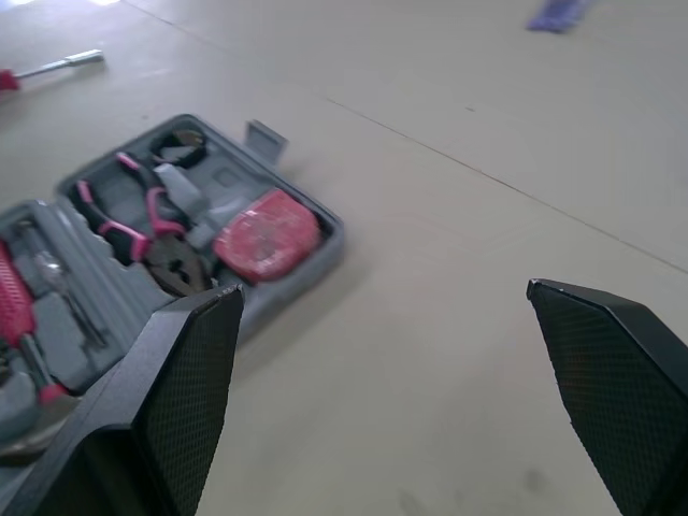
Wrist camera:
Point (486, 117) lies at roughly 332 mm from the camera.
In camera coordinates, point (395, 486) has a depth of 176 mm.
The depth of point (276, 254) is 236 mm.
